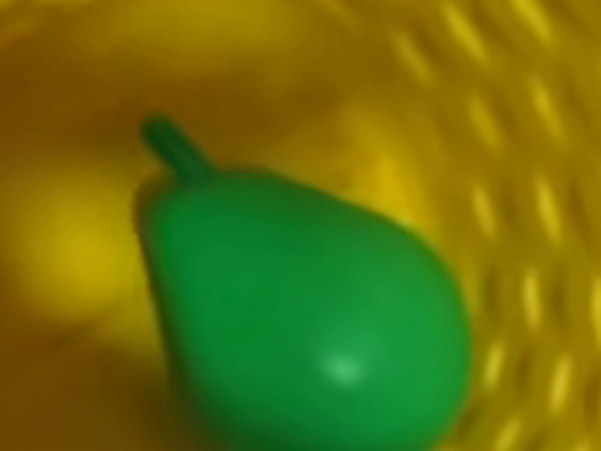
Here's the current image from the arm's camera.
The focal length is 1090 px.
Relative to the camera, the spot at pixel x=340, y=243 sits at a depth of 23.0 centimeters.
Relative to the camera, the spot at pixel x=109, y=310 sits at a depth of 24.0 centimeters.
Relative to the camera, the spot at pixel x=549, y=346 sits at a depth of 24.5 centimeters.
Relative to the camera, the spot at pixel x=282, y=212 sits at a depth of 23.2 centimeters.
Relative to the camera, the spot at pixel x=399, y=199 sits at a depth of 26.5 centimeters.
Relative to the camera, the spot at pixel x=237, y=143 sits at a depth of 25.3 centimeters.
